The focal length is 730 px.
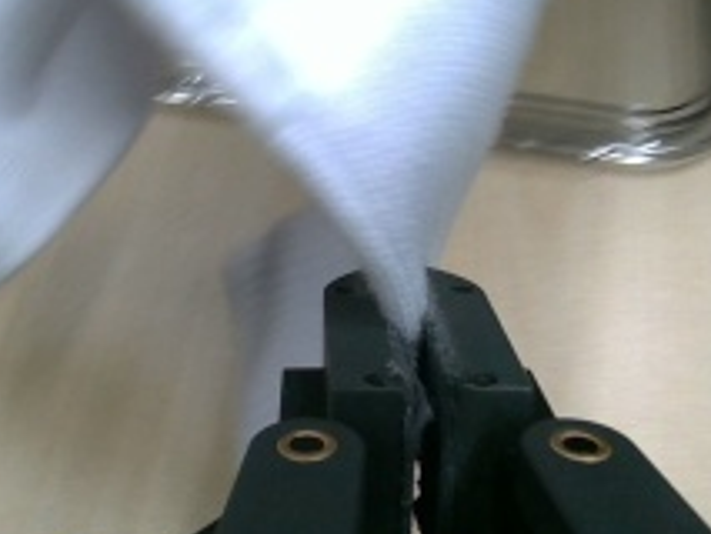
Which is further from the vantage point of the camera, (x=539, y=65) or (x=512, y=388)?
(x=539, y=65)

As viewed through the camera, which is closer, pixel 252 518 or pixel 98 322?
pixel 252 518

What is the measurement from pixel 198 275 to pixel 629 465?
119 mm

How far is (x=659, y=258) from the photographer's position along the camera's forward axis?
0.170 meters

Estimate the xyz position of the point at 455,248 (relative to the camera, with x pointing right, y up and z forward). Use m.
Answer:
(0.023, 0.004, 0.171)

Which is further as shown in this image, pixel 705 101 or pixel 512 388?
pixel 705 101

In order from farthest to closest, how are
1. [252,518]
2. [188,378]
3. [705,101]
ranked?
[705,101] → [188,378] → [252,518]

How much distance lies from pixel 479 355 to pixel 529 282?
0.088 m

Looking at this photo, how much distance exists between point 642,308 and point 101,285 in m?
0.123

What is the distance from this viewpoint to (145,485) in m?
0.143

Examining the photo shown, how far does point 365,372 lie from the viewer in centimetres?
8.1

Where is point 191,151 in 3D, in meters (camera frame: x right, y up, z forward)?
(-0.042, 0.030, 0.186)

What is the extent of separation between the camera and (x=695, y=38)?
0.677ft

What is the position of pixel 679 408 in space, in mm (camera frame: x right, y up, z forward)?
(67, -30, 151)

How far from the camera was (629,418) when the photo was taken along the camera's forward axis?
150 mm

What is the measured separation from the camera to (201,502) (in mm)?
141

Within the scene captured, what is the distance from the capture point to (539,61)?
0.201m

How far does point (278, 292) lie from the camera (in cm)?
16.5

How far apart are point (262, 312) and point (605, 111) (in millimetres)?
105

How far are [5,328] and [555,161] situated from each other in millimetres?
138

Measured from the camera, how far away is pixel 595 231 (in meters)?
0.174

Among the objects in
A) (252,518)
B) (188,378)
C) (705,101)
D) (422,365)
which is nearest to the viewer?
(252,518)

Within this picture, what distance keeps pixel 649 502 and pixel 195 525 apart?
10.0 centimetres
